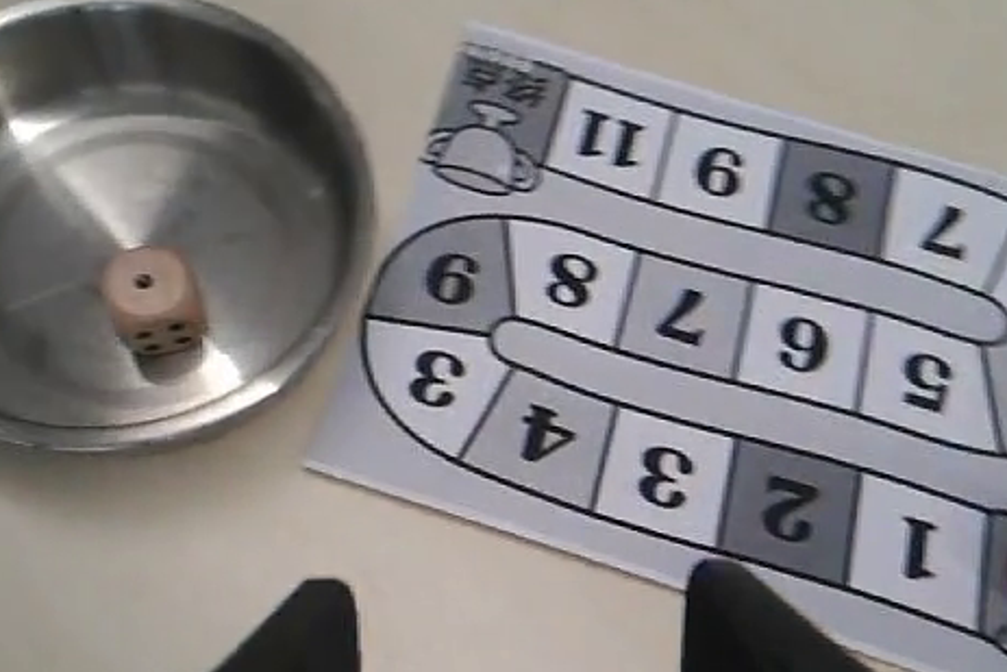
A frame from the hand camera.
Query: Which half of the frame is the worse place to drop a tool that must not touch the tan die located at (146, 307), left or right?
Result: left
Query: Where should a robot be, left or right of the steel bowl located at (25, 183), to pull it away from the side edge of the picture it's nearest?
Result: right
